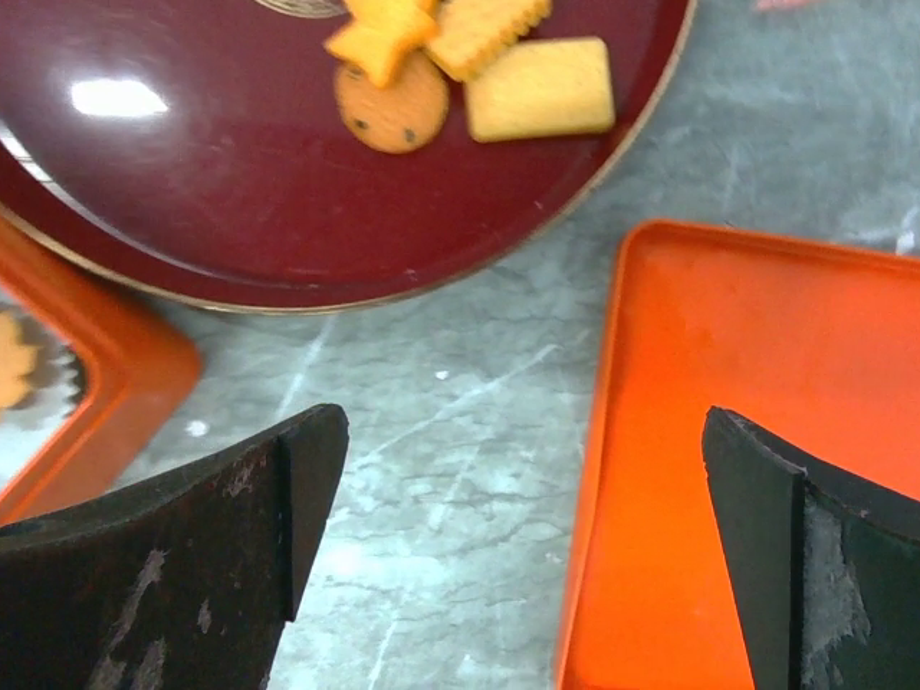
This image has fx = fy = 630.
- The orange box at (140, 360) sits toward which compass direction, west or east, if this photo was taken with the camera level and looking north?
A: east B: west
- B
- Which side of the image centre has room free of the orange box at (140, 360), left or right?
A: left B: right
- B
